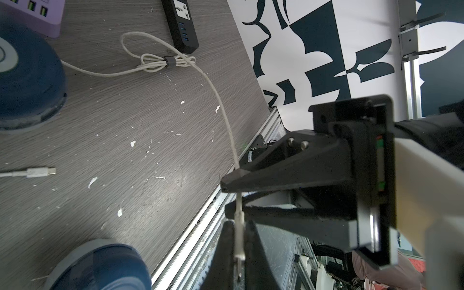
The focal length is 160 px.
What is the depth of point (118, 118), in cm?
27.4
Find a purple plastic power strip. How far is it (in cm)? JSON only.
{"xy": [49, 12], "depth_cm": 20.5}
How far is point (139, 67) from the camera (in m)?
0.31
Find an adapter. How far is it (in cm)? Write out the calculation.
Pixel: (176, 9)
Edge pixels: (169, 28), (192, 22)
Size in pixels = √((192 - 169)² + (28 - 22)²) = 24 px
True size ≈ 5.6 cm
Distance from the camera = focal length × true size / size in pixels = 160 × 5.6 / 24 = 37.3 cm
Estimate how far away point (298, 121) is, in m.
0.75
